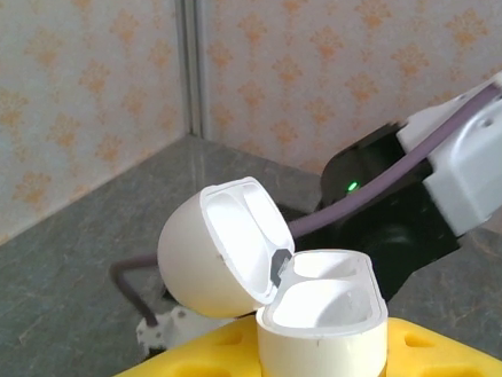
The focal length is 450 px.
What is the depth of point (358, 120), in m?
0.781
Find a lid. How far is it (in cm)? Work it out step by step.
Location: (226, 243)
Edges: (198, 193), (252, 311)
Size in the image = sqrt((252 - 198)^2 + (311 - 193)^2) = 130 px
Actual size ≈ 2.0 cm
Depth = focal length * actual size / size in the image = 450 * 2.0 / 130 = 6.9 cm
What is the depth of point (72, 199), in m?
0.710
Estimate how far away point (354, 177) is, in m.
0.258
